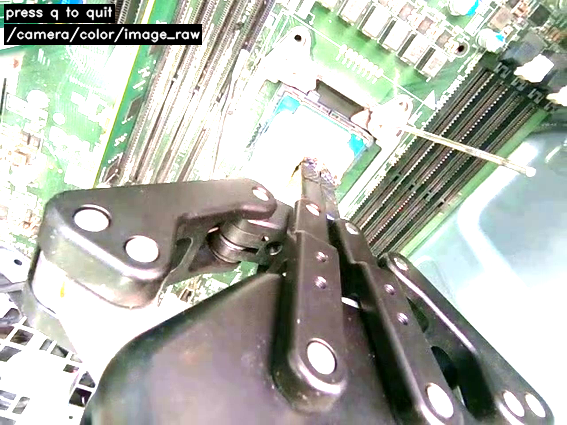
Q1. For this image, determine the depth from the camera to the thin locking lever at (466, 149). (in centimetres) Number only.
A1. 12.2

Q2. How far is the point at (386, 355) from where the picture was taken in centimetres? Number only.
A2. 7.5

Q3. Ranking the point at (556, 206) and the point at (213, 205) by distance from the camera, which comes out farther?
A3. point at (556, 206)

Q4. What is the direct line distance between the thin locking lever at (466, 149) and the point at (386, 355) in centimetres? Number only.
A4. 8.2

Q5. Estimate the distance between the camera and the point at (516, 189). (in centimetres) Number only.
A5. 16.9

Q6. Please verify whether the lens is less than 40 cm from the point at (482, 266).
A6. yes

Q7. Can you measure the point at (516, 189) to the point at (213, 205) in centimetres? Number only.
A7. 15.2

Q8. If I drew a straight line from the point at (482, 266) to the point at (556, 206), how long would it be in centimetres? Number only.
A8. 4.0

